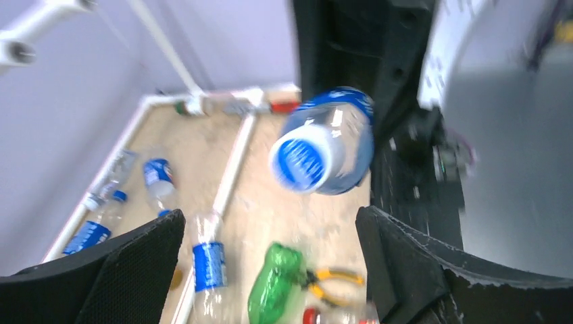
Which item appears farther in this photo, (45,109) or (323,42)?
(45,109)

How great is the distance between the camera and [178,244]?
133mm

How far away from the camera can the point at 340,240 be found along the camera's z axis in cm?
52.8

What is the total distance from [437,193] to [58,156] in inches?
32.75

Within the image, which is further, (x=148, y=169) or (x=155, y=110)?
(x=155, y=110)

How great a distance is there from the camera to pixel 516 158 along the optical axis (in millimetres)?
525

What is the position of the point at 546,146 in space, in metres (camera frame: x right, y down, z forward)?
(0.465, -0.030, 0.522)

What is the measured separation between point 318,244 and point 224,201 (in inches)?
8.65

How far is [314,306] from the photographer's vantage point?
477 mm

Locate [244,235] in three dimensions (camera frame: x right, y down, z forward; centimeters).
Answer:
(-9.0, 14.5, 58.1)

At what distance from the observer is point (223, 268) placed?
1.664 feet

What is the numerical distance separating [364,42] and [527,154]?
50.5cm

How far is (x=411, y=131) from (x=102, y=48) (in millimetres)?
819

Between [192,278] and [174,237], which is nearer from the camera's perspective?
[174,237]

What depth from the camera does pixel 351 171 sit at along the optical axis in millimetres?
159

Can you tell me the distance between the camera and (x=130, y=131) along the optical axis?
84.3 centimetres

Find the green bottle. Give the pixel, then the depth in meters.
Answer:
[273, 287], 0.461 meters

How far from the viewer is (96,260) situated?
0.079m
